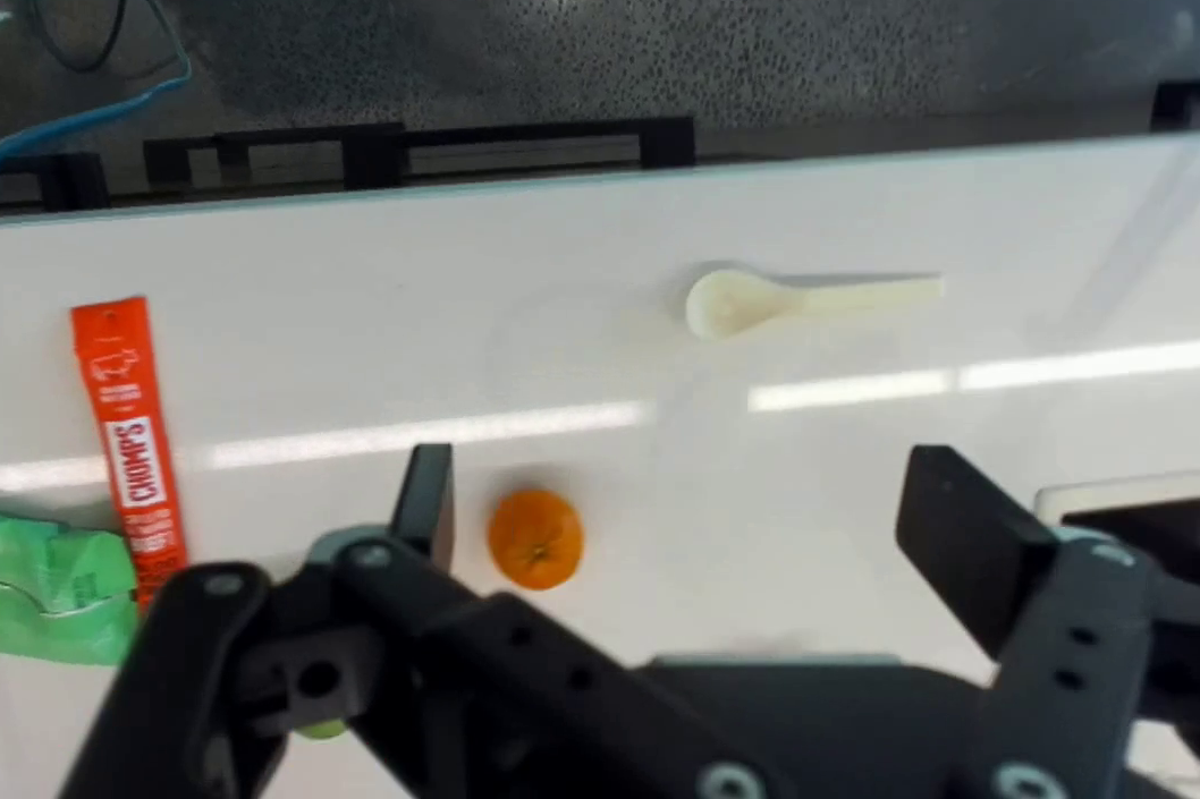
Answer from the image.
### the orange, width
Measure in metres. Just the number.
0.053

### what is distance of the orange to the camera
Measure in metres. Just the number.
0.439

